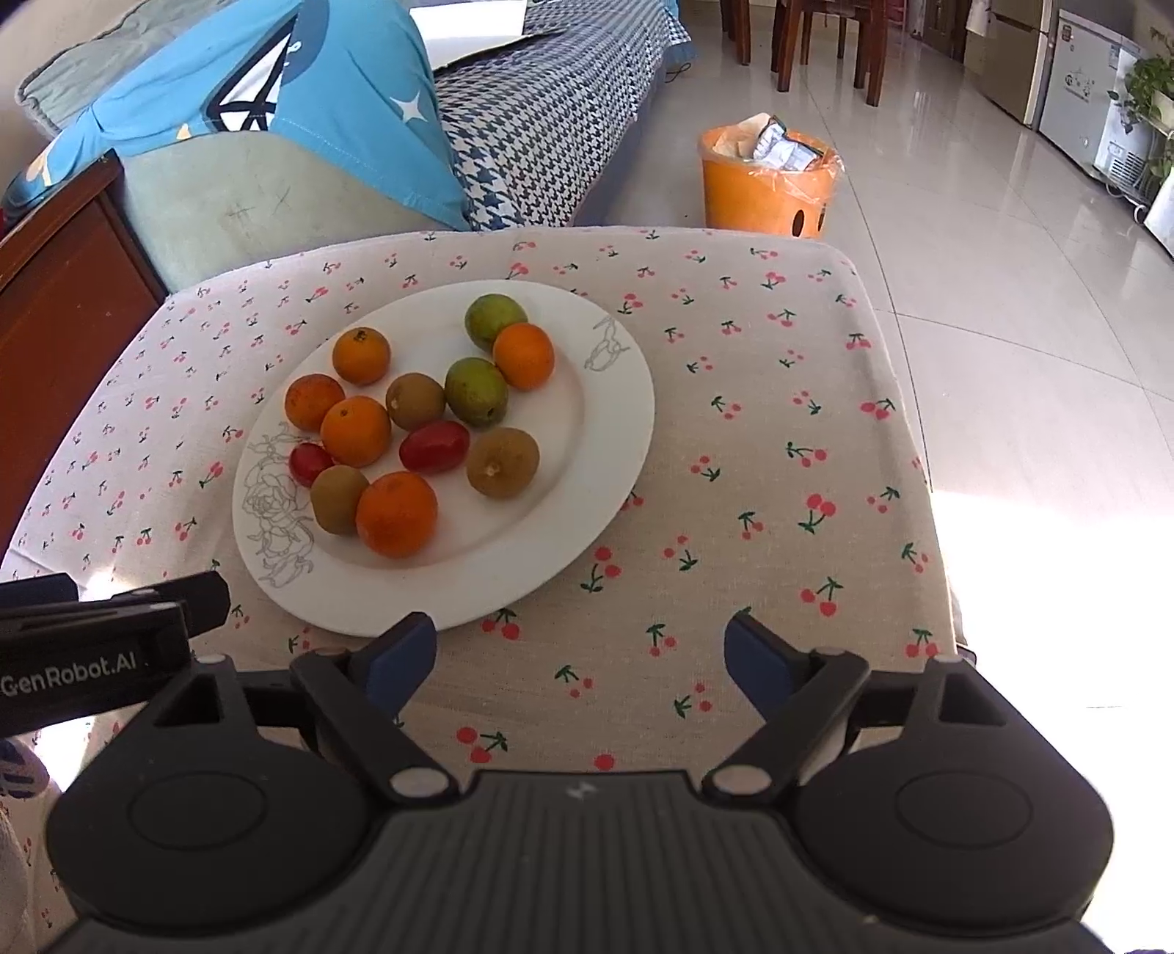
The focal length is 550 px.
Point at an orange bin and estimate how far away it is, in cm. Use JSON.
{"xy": [748, 197], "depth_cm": 59.8}
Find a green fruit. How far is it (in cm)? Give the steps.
Location: (475, 385)
Edge pixels: (476, 357), (476, 426)
Apparent span = 426 - 357 = 69 px
True span ≈ 3.0 cm
Distance from the camera = focal length * true span / apparent span = 550 * 3.0 / 69 = 23.9 cm
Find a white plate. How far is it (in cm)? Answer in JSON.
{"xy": [491, 551], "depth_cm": 20.1}
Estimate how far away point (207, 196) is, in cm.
31.9
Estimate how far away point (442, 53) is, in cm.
62.4
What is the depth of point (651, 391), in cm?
22.5
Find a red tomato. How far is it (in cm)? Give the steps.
Location: (434, 448)
Edge pixels: (427, 424), (443, 471)
Apparent span = sqrt((443 - 427)^2 + (471 - 424)^2) = 50 px
True span ≈ 2.1 cm
Distance from the camera = focal length * true span / apparent span = 550 * 2.1 / 50 = 23.1 cm
